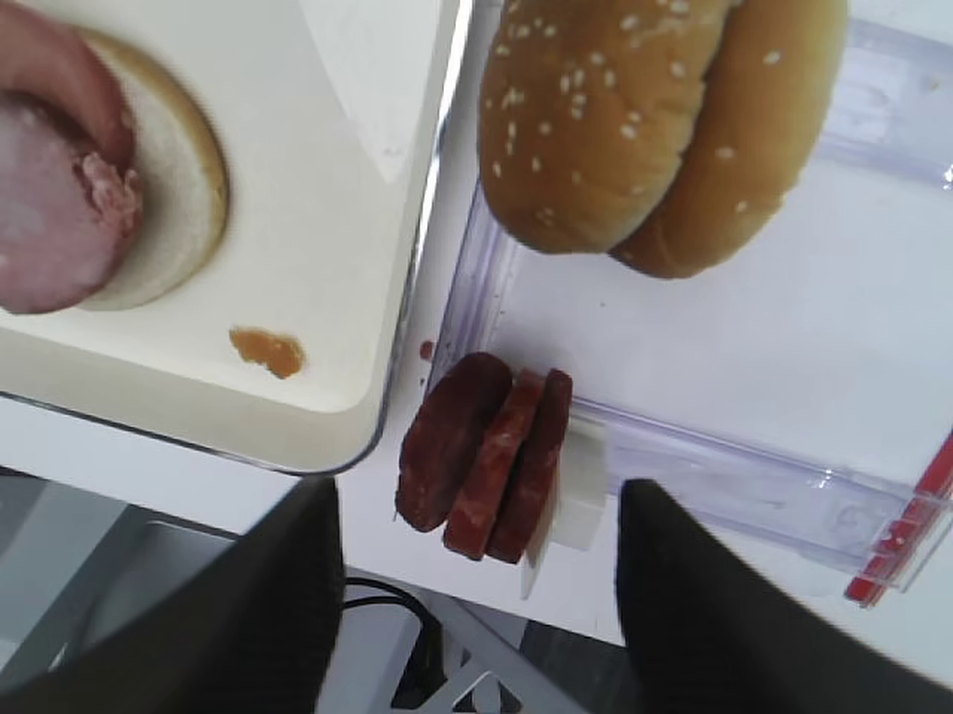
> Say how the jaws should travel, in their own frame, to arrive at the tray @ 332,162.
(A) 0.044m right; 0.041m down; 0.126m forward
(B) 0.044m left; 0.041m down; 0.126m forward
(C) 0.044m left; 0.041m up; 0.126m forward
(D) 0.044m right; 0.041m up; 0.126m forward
C
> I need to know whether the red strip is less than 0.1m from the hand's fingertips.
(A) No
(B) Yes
A
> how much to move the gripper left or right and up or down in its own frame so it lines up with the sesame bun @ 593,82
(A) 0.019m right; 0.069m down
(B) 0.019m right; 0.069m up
B
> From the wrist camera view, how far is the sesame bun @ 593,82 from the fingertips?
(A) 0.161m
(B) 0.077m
B
